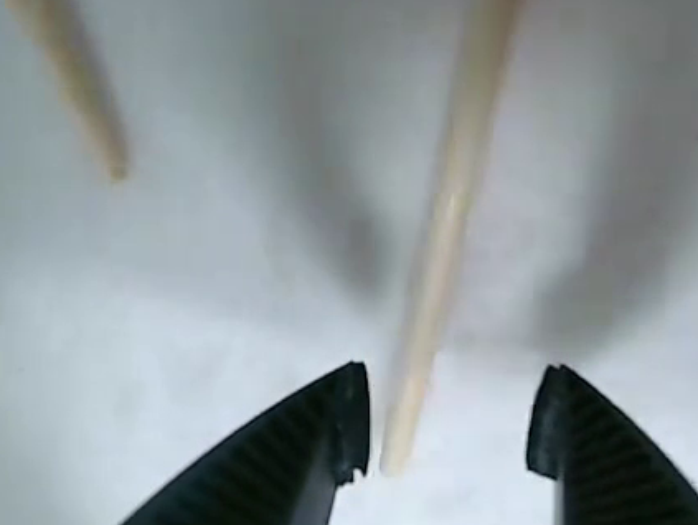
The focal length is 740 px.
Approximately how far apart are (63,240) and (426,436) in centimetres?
7.6

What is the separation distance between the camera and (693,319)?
0.365 ft

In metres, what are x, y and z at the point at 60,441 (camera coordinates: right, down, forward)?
(-0.065, 0.041, 0.174)

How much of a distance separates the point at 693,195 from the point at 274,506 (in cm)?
7.0

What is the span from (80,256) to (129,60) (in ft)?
0.139

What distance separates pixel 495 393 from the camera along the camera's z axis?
0.432ft

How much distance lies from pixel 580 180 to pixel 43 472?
0.146m

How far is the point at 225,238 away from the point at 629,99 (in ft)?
0.222

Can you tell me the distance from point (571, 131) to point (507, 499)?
0.082m

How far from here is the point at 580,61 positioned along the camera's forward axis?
9.4 cm

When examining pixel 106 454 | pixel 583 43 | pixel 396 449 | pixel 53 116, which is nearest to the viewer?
pixel 583 43

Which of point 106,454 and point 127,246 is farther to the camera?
point 106,454

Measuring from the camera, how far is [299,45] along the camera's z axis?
0.338 ft

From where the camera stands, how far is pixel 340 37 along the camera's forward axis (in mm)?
101

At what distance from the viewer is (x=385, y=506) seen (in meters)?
0.159

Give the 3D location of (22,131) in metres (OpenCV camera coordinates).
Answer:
(-0.052, -0.021, 0.125)

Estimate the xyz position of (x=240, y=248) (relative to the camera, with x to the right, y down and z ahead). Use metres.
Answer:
(-0.018, -0.002, 0.127)

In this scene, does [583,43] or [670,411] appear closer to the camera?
[583,43]

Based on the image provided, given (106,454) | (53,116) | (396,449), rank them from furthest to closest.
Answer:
(106,454) → (396,449) → (53,116)

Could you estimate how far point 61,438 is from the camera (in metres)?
0.173

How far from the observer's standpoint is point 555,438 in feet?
0.354

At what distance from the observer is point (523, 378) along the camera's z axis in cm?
12.8

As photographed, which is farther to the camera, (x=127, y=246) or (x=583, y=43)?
(x=127, y=246)
